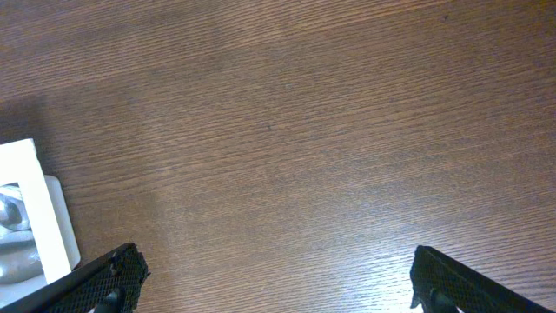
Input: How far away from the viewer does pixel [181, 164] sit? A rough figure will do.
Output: 0.26 m
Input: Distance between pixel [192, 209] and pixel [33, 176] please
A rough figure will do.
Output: 0.13 m
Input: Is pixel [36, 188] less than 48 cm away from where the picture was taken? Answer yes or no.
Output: yes
